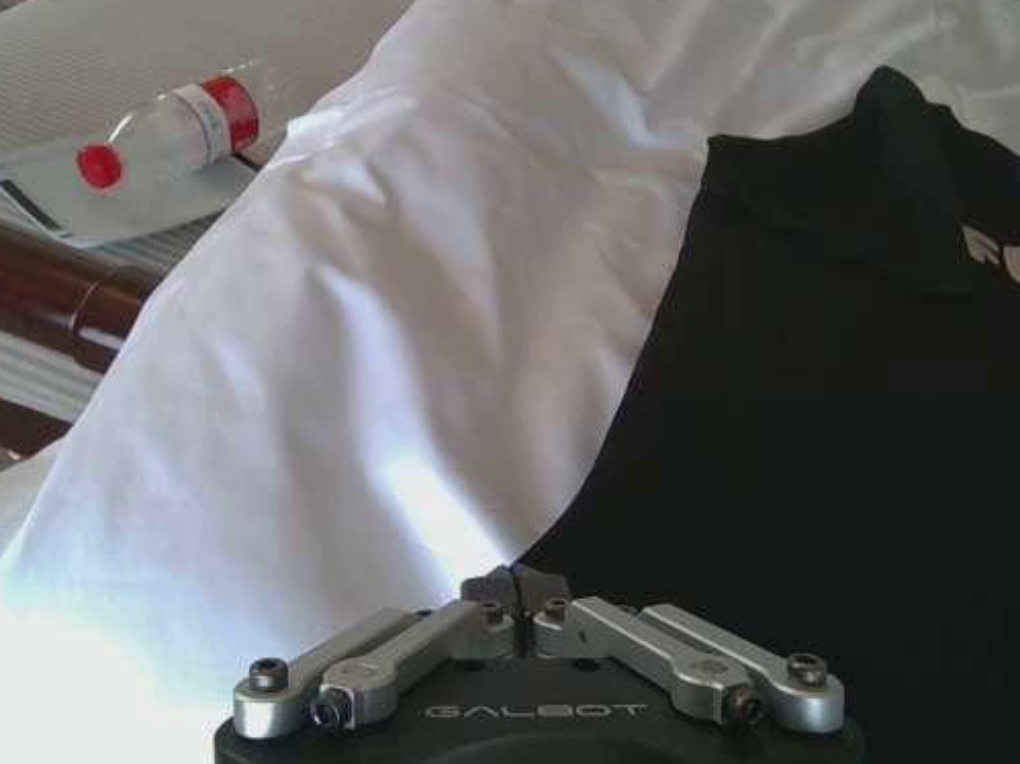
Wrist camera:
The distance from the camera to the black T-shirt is 39.4 centimetres.
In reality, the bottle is 6.2 centimetres wide.
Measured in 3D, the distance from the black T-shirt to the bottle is 55.6 centimetres.
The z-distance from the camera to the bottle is 65.0 centimetres.
